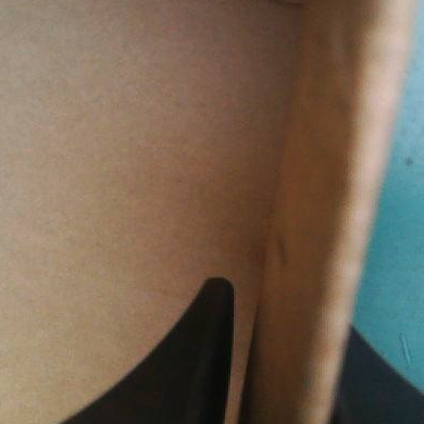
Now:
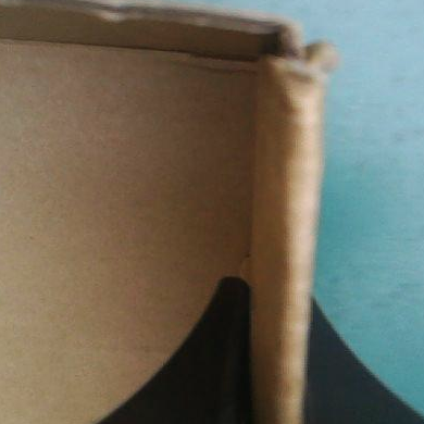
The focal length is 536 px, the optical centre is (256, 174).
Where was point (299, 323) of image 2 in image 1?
on the gripper
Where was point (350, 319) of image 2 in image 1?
out of view
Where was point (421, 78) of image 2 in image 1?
out of view
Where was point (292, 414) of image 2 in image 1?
on the gripper
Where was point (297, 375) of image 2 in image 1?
on the gripper
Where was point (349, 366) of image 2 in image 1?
on the gripper
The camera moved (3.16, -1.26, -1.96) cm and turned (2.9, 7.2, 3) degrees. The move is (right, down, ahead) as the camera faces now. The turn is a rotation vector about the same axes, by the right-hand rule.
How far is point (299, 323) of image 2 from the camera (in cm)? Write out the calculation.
Same point in image 1: it moves with the camera, so can't triangulate
Depth ≈ 9.6 cm
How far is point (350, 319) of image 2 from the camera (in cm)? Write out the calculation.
Same point in image 1: out of view, so can't triangulate
Depth ≈ 17.0 cm
